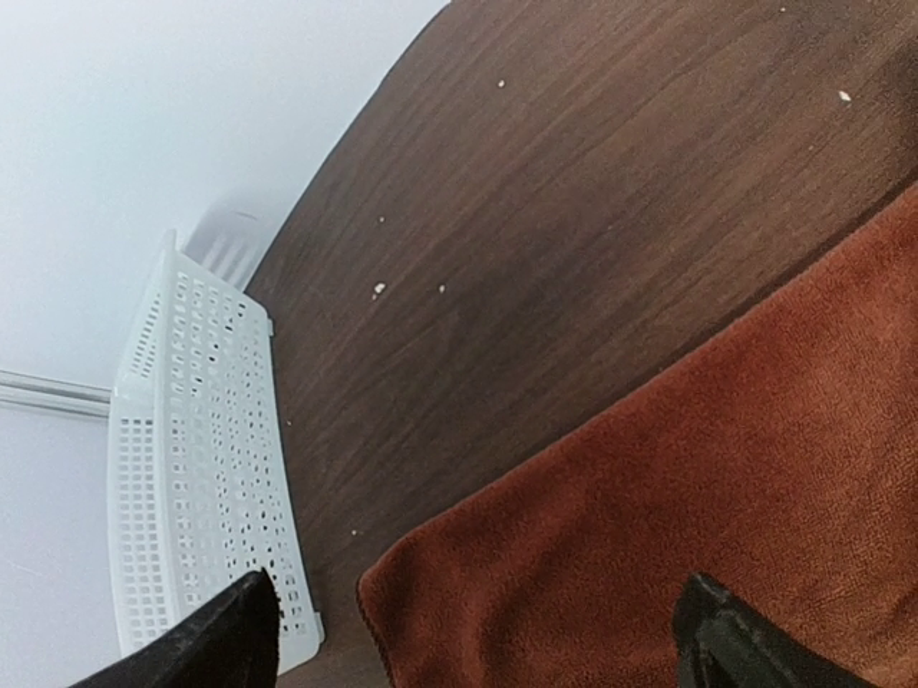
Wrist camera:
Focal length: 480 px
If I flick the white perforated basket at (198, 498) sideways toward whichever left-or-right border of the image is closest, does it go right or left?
left
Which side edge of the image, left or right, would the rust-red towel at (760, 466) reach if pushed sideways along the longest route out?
left
